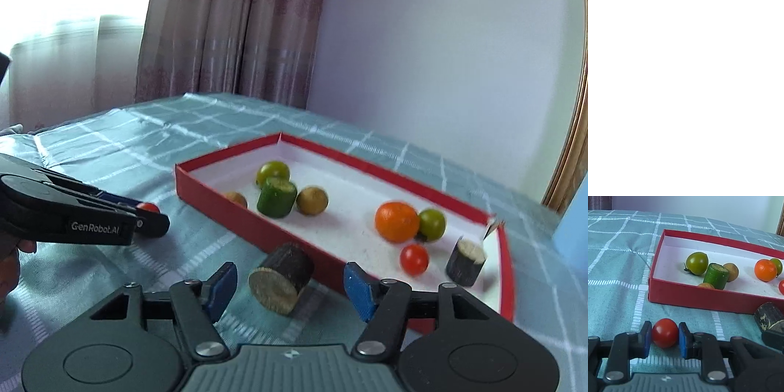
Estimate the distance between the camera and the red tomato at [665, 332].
14 cm

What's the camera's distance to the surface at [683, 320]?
20 cm

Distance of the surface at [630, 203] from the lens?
113 cm

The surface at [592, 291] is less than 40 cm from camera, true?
Yes

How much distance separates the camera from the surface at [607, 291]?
20 cm

